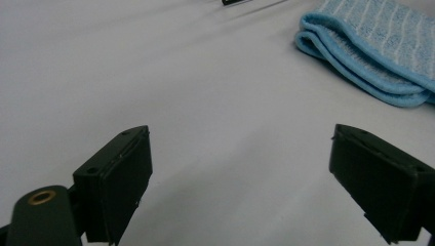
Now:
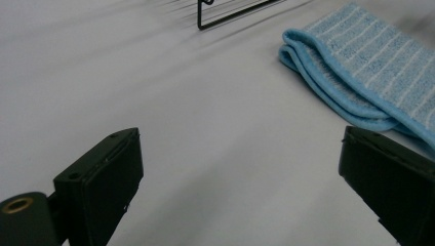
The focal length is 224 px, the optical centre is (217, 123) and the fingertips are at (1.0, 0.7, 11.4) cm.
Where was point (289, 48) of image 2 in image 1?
[310, 33]
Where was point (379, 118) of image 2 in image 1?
[414, 93]
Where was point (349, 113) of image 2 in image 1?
[384, 92]
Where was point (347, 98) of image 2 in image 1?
[379, 78]
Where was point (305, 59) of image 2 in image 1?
[329, 43]
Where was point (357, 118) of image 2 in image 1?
[393, 96]
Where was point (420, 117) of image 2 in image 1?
out of view
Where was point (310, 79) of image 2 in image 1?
[338, 63]
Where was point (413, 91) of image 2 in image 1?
out of view
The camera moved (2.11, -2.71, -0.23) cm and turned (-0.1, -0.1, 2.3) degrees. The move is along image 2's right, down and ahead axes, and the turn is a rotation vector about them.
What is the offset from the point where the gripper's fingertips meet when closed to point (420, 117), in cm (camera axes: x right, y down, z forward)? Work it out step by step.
Same point in image 1: out of view, so can't triangulate
Estimated depth ~ 18.0 cm
Right of the camera ~ 16.5 cm
Down from the camera ~ -0.5 cm
From the fingertips = (right, down, depth) - fingertips = (16.5, -0.5, 18.0) - (1.0, 0.7, 11.4) = (15.5, -1.2, 6.6) cm
Between the fingers? no
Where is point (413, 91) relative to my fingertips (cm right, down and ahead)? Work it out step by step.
Same point in image 1: out of view, so can't triangulate
Estimated depth ~ 19.6 cm
Right of the camera ~ 17.4 cm
Down from the camera ~ -2.8 cm
From the fingertips = (right, down, depth) - fingertips = (17.4, -2.8, 19.6) - (1.0, 0.7, 11.4) = (16.4, -3.5, 8.2) cm
Between the fingers? no
